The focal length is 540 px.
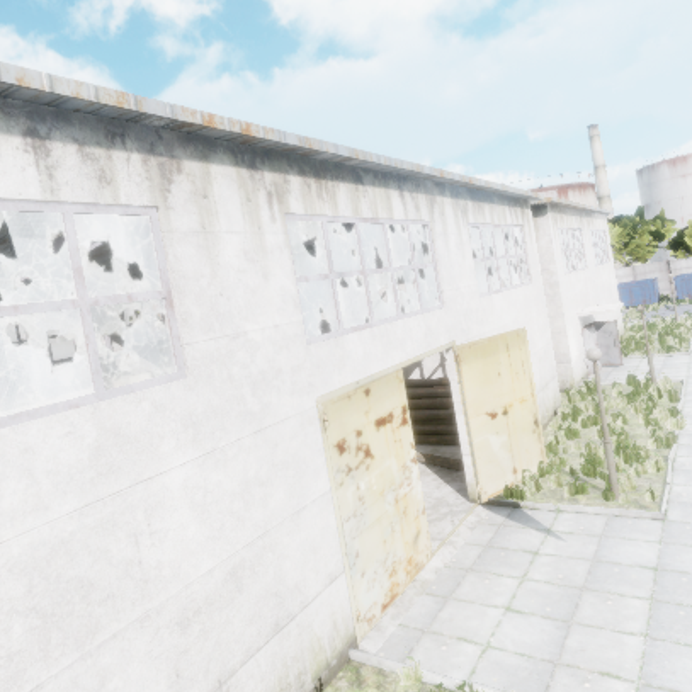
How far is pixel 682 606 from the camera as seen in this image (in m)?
8.96

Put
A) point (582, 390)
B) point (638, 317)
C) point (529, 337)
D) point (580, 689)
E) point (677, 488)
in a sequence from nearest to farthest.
point (580, 689) < point (677, 488) < point (529, 337) < point (582, 390) < point (638, 317)

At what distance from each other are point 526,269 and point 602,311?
23.7ft

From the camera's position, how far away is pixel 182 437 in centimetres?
636

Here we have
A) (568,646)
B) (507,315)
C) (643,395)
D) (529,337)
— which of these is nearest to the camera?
(568,646)

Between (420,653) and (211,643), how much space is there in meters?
3.66

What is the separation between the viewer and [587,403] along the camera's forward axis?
20.4m

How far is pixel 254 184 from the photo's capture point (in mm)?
7789

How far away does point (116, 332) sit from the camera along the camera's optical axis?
23.6 m

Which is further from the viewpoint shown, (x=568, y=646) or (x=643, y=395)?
(x=643, y=395)

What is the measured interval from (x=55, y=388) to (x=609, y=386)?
22724 millimetres

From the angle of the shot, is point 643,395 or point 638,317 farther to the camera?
point 638,317

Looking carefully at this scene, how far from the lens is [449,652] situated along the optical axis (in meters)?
8.61

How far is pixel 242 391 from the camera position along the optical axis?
7250 mm

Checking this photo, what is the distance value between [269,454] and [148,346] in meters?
19.2

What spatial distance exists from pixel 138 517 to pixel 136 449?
71cm

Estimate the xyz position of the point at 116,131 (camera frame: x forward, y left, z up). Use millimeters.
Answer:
(5901, 2621, 2445)

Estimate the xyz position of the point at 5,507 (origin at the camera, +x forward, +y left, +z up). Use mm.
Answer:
(4692, 3013, -1415)

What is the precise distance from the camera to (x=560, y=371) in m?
23.8

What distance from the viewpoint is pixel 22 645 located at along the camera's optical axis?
15.6 ft

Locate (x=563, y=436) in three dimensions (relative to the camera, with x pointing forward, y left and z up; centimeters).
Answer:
(1715, -652, -267)

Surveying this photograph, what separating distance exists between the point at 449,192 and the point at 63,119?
34.4ft
